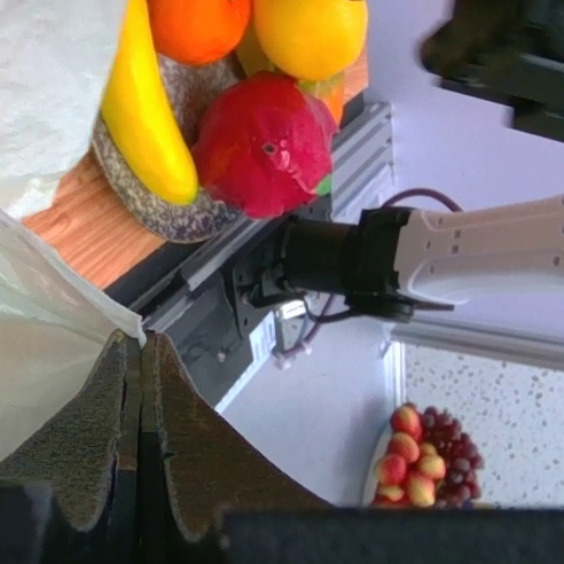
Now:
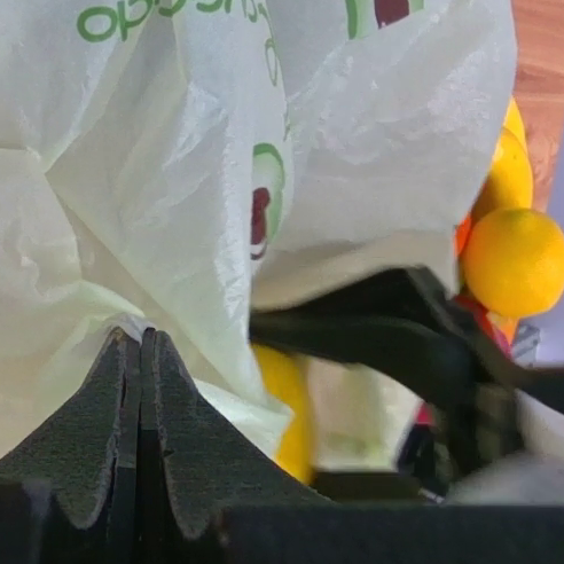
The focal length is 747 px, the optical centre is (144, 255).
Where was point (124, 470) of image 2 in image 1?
on the gripper
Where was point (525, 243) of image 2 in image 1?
out of view
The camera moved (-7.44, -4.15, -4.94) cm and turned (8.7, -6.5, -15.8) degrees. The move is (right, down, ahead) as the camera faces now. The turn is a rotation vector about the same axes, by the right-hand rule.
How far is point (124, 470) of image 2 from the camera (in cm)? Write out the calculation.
In image 1: it moves with the camera, so can't triangulate
Depth ≈ 8.5 cm
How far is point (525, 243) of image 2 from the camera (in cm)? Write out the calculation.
In image 1: out of view, so can't triangulate
Depth ≈ 47.8 cm
